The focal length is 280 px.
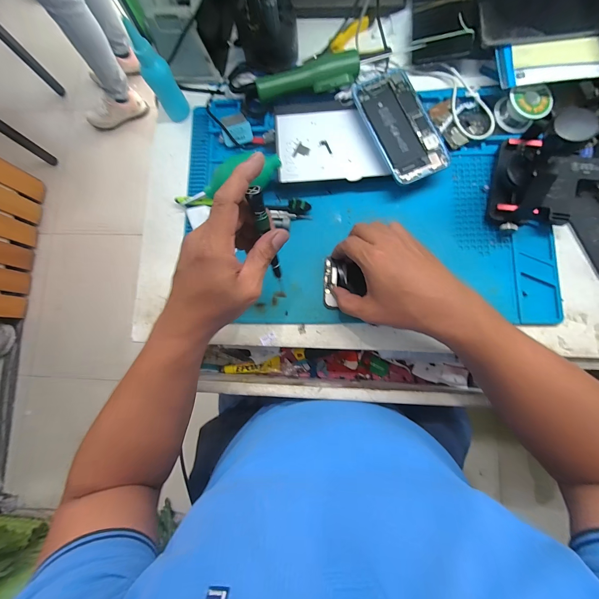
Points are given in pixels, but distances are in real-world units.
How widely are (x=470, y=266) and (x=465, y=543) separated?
285 mm

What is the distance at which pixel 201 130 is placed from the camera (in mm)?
409

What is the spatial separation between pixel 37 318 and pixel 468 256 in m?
1.594

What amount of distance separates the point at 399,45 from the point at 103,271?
1.539 metres

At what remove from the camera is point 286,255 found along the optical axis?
1.228 feet

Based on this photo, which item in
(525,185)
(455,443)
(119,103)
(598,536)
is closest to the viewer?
(598,536)

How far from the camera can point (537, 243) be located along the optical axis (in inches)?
13.93

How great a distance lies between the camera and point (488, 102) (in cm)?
37.8

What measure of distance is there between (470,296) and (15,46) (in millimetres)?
330

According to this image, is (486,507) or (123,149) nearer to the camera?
(486,507)

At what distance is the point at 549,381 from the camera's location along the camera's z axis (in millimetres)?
247

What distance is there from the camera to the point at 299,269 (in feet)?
1.221

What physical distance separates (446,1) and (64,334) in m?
1.685

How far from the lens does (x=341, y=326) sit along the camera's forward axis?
0.359 m

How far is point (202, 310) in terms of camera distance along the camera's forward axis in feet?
0.839

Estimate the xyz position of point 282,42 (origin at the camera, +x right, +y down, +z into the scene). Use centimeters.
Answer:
(-2.3, -35.2, 38.4)

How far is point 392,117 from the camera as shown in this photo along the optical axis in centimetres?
35.8

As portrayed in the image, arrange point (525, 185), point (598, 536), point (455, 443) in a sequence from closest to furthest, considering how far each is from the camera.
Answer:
point (598, 536) < point (525, 185) < point (455, 443)

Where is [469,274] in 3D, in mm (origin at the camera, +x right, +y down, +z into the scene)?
(215, -31, 353)

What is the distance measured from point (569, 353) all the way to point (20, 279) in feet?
5.605

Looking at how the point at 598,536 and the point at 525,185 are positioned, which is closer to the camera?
the point at 598,536

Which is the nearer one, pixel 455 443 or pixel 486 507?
pixel 486 507

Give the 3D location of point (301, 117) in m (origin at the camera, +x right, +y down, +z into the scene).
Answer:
(0.003, -0.251, 0.385)
